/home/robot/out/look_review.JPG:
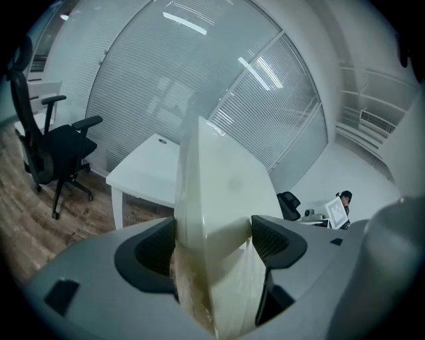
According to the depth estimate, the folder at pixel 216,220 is 71 mm from the camera.
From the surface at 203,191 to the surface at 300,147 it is 1789 mm.
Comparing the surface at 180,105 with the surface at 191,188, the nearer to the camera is the surface at 191,188.
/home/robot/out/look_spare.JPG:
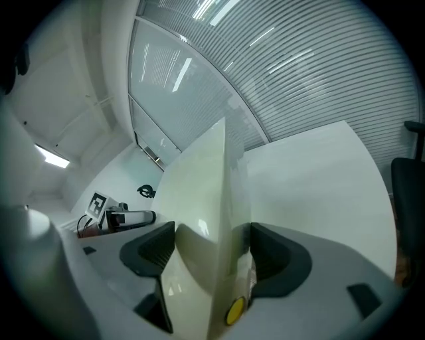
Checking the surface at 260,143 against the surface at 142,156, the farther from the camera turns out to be the surface at 142,156.
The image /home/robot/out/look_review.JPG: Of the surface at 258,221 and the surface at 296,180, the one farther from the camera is the surface at 296,180.
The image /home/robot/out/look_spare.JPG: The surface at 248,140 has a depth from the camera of 710 mm.
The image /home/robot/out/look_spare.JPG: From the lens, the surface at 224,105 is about 613 mm away.
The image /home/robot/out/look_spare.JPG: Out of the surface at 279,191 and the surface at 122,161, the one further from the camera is the surface at 122,161.
